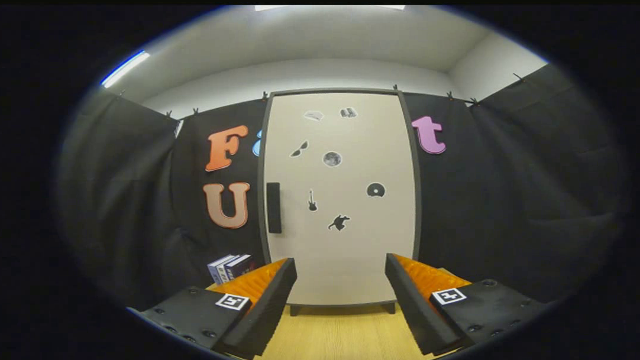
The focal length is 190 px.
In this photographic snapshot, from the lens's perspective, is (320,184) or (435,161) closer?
(320,184)

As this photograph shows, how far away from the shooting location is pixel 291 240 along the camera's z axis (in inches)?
18.79

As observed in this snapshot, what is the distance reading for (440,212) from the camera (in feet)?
3.167

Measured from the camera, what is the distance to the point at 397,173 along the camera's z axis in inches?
18.45

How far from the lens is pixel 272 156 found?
50.5 centimetres

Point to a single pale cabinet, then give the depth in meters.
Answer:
(339, 251), 0.463 meters

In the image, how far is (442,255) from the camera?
0.928m

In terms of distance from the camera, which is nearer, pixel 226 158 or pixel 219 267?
pixel 219 267

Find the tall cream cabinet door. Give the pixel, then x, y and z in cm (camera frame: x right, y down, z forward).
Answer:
(339, 198), at (4.7, 5.2, 47.6)

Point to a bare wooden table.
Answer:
(339, 340)

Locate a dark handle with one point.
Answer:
(274, 207)

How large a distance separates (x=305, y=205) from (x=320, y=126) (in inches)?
9.57

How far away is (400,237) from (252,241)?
87.9cm

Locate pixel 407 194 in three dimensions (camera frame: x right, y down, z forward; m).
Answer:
(0.224, 0.039, 0.459)

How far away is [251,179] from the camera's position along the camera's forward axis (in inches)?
42.47

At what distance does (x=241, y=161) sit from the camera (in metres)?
1.098

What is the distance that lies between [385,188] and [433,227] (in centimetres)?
76.1

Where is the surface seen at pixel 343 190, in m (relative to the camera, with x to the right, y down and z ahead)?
(0.058, 0.030, 0.477)

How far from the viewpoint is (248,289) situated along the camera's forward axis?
0.300 feet

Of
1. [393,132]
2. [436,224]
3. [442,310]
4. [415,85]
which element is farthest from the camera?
[415,85]

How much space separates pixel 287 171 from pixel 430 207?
88.9cm
